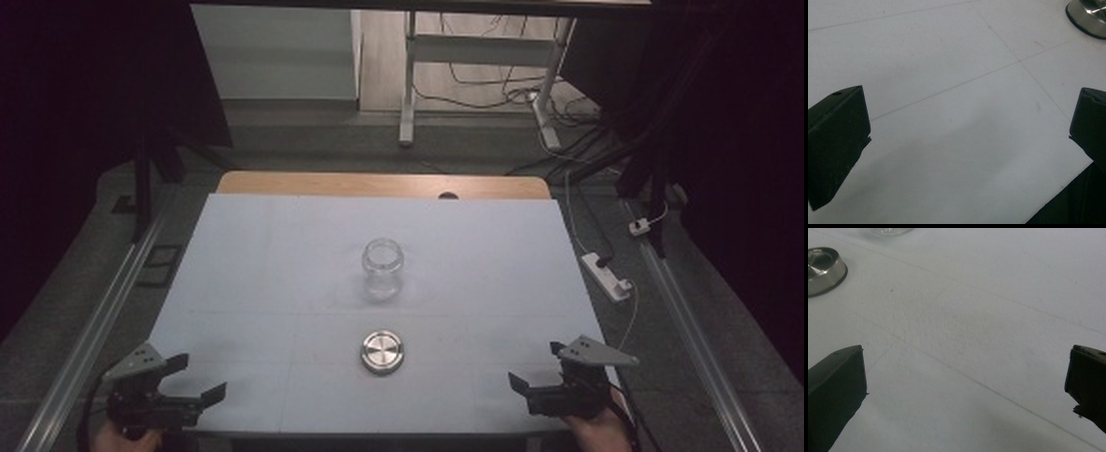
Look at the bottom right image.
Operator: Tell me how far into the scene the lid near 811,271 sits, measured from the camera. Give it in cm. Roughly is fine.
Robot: Approximately 22 cm.
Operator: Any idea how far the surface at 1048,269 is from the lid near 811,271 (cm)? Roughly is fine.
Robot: Approximately 26 cm.
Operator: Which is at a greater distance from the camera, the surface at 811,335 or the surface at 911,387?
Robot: The surface at 811,335.
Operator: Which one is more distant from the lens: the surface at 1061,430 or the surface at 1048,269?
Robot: The surface at 1048,269.
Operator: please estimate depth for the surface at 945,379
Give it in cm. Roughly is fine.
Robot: Approximately 16 cm.
